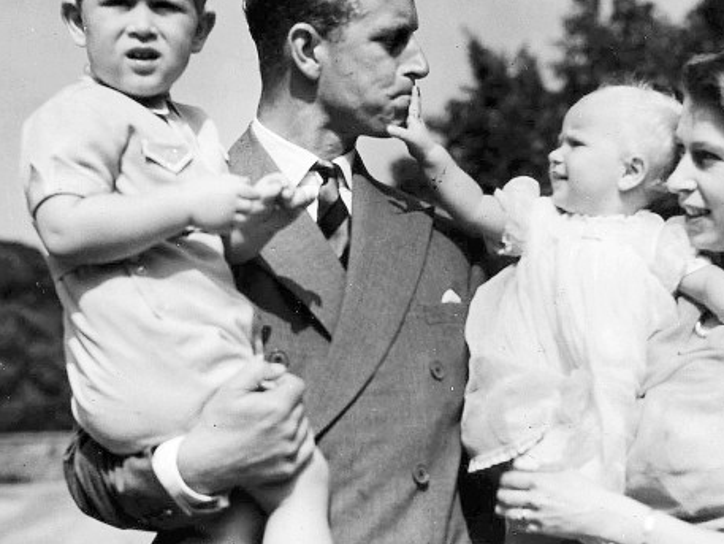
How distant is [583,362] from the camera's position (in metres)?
2.75

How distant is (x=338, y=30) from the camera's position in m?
3.01

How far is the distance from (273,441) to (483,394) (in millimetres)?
461

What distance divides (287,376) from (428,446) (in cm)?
36

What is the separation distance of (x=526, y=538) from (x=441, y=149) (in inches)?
32.3

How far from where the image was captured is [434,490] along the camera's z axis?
2.88 m

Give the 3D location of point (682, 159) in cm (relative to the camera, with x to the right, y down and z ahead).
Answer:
(65, -23, 289)

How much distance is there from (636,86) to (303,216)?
2.54 feet

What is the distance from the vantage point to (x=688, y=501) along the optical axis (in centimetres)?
258

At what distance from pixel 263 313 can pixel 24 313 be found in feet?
195

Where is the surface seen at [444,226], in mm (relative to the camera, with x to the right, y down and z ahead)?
(184, -103, 3179)

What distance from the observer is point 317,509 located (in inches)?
107

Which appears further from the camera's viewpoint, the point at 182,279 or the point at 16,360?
the point at 16,360

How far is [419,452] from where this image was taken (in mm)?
2875

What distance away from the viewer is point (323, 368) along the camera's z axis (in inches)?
113

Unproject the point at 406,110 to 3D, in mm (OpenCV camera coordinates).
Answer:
(95, -345, 3054)

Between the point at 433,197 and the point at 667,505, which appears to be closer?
the point at 667,505

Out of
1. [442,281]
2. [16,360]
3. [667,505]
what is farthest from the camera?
[16,360]

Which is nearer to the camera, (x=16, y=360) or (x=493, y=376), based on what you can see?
(x=493, y=376)

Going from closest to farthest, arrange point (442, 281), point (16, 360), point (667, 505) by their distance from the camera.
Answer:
point (667, 505)
point (442, 281)
point (16, 360)

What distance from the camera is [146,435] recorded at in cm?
270

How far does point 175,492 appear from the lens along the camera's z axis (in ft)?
8.52

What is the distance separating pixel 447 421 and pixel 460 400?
6 cm
